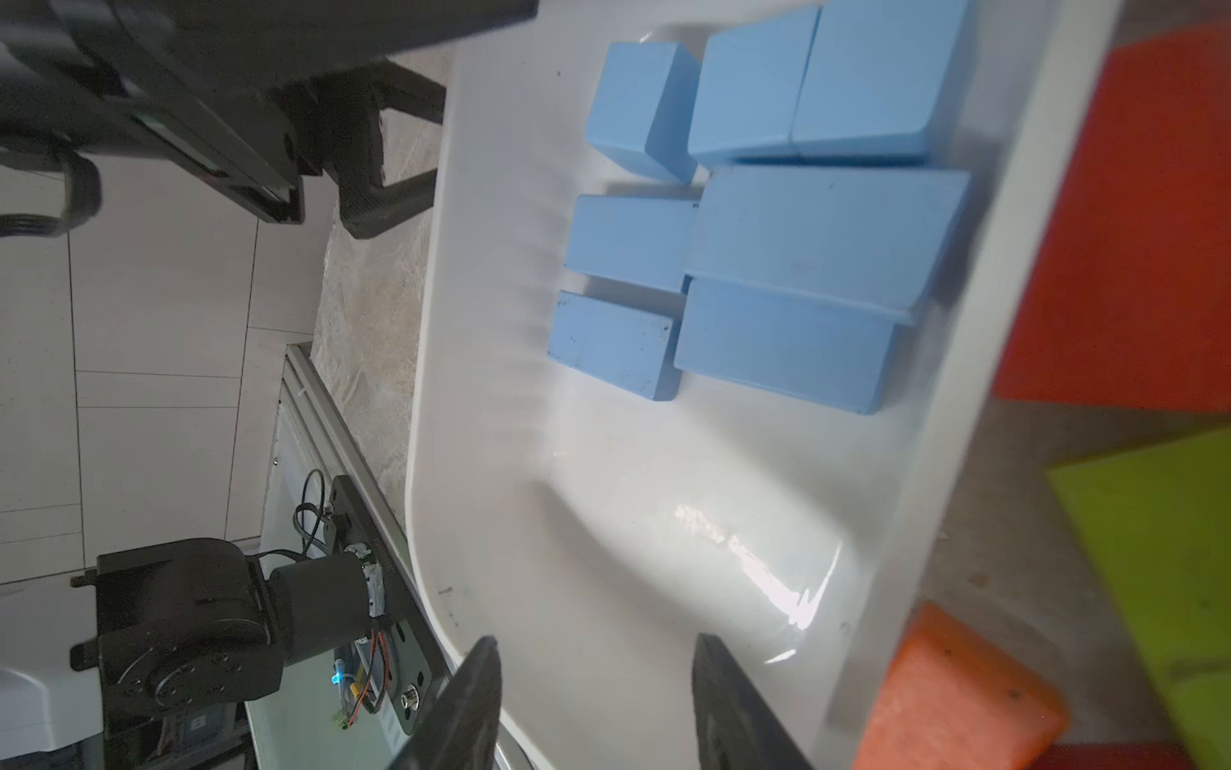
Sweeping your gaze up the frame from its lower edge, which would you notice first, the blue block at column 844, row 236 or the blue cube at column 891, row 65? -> the blue block
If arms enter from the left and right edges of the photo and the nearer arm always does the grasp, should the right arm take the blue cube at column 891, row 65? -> yes
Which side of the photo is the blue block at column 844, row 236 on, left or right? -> right
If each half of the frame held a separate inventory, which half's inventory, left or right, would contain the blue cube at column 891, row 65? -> right
